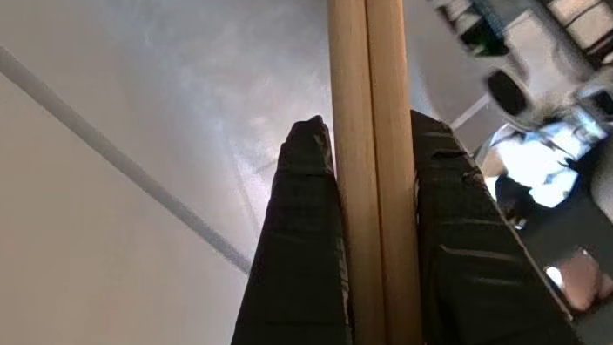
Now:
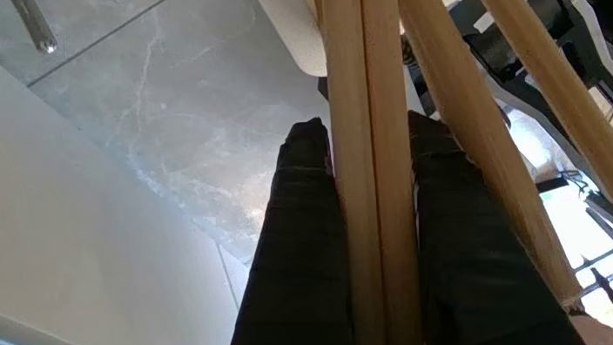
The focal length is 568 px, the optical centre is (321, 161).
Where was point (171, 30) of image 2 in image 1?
out of view
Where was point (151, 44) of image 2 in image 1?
out of view
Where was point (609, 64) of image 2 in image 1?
out of view
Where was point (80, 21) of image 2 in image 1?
out of view
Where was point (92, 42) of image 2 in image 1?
out of view
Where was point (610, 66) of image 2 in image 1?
out of view
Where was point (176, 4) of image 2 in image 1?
out of view
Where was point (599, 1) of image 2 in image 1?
out of view
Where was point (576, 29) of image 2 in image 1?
out of view
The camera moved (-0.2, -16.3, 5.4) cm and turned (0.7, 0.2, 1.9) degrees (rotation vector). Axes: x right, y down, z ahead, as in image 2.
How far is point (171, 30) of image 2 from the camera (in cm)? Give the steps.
Match in image 1: out of view, so can't triangulate
Estimated depth ≈ 75.7 cm
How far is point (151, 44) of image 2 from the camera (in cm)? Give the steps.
Match in image 1: out of view, so can't triangulate
Estimated depth ≈ 75.8 cm
